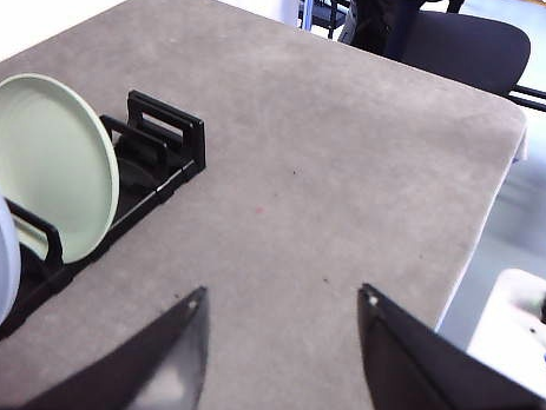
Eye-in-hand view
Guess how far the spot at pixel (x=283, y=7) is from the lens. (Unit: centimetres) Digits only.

163.4

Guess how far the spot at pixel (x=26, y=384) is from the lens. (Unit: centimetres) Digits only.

50.0

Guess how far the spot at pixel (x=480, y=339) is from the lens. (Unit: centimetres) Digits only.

56.1

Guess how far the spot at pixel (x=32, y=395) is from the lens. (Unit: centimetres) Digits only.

49.3

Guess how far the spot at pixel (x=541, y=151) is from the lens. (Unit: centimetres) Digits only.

199.6

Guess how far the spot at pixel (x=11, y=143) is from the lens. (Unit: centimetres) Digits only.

58.7

